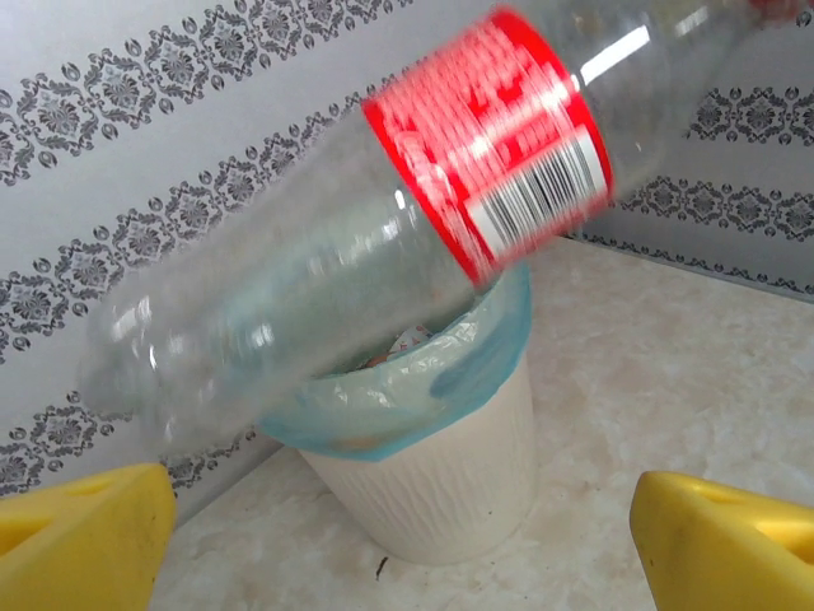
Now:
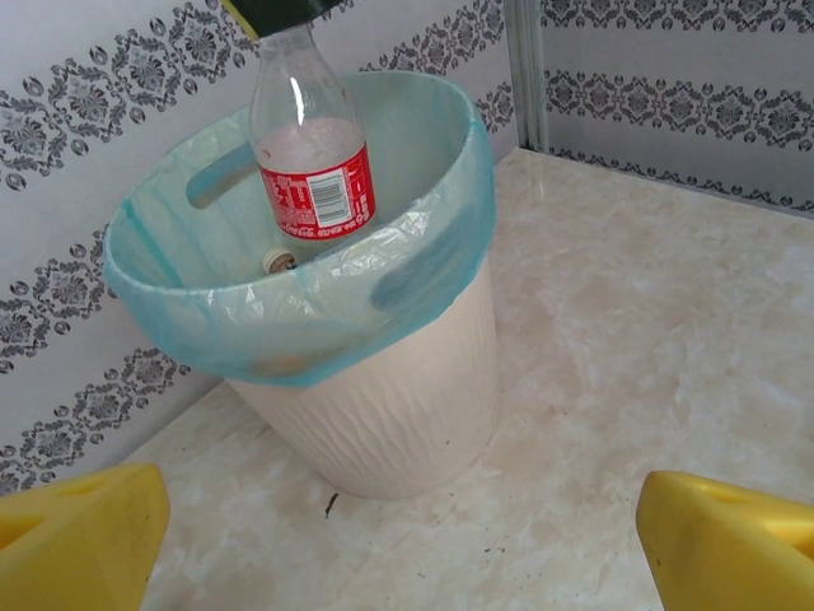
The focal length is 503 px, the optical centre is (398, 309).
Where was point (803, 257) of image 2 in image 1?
out of view
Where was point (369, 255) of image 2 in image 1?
[431, 357]
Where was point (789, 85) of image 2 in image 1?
[801, 188]
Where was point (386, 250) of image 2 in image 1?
[444, 353]
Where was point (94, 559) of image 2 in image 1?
on the gripper
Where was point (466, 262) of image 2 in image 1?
[506, 359]
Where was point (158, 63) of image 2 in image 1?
[249, 180]
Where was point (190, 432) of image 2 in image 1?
[252, 493]
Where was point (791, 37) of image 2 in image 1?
[797, 150]
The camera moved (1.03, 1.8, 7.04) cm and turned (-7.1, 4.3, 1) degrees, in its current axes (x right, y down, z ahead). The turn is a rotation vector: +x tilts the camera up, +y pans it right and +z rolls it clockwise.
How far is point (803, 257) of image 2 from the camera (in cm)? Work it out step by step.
In image 1: out of view, so can't triangulate
Depth ≈ 53.5 cm
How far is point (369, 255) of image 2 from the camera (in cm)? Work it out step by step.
In image 1: (431, 357)
Lens distortion: small
With the camera's turn undone = (431, 357) rotated by (7.1, -4.3, -1) degrees = (393, 294)
Shift in y = 294 - 255 = 39 px
Pixels from centre = 294 - 309 = -15 px
Depth = (focal length · move down - pixels from centre · move ahead) / shift = (503 · 1.8 - (-15) · 7.04) / 39 = (905.4 - (-105.6)) / 39 = 1011 / 39 = 25.9 cm
